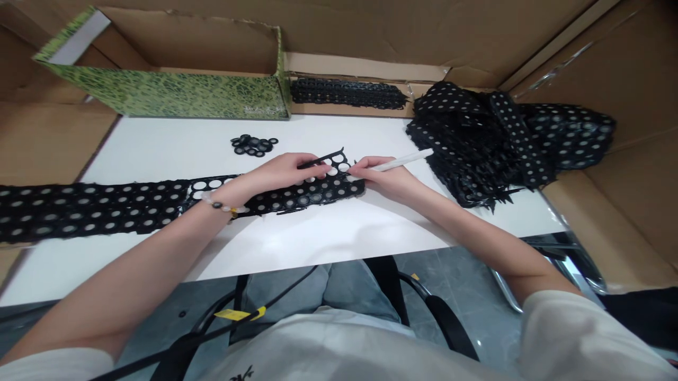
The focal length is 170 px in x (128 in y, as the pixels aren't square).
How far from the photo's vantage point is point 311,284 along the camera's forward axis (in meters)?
0.336

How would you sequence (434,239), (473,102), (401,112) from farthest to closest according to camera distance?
(401,112) → (473,102) → (434,239)

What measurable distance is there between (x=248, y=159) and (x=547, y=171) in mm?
615

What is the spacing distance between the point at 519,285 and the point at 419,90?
626 mm

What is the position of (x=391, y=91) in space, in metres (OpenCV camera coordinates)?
(0.127, -0.351, 0.465)

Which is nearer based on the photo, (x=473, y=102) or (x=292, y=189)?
(x=292, y=189)

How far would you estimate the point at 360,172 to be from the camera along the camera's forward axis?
260 mm

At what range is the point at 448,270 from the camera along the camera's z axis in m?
1.000

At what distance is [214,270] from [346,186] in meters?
0.245

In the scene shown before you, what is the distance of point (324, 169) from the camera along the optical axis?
0.260m

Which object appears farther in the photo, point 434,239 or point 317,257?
point 434,239

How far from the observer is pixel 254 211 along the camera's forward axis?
0.906ft

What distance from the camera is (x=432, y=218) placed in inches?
11.14

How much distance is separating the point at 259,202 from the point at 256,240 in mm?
78

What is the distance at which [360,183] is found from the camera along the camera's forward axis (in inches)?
11.43

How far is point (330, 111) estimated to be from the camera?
41.1 cm

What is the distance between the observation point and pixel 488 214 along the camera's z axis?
0.341 metres

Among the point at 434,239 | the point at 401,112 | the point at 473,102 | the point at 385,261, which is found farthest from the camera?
the point at 385,261

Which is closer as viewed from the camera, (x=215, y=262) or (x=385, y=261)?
(x=215, y=262)

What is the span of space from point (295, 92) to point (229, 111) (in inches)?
6.75

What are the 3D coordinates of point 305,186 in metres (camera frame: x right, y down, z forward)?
(-0.069, -0.005, 0.300)

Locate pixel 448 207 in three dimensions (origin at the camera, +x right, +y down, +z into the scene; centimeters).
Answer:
(15.1, 3.7, 24.8)

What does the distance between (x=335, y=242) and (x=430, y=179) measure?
25.4 centimetres
